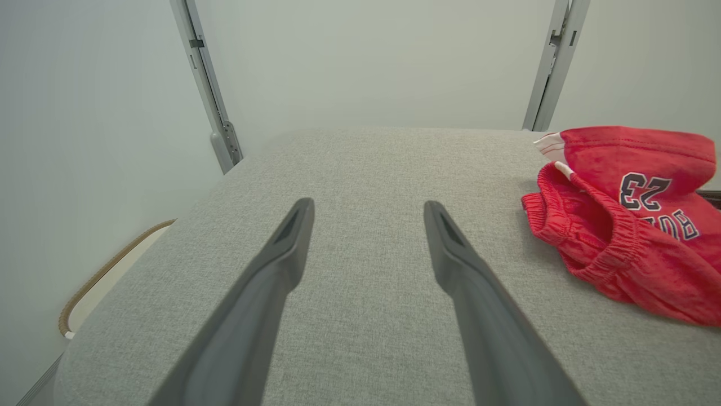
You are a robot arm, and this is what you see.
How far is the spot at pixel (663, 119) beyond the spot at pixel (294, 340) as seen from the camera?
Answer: 520 mm
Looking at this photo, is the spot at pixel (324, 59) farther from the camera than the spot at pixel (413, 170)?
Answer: Yes
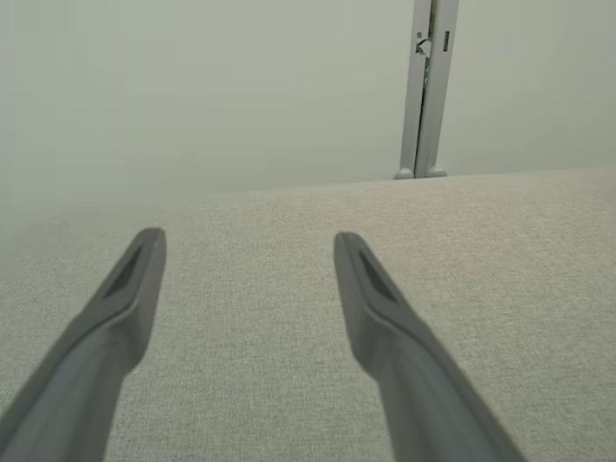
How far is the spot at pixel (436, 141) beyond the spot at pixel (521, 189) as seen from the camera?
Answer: 400 mm
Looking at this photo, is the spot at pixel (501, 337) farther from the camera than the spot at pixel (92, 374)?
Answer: Yes
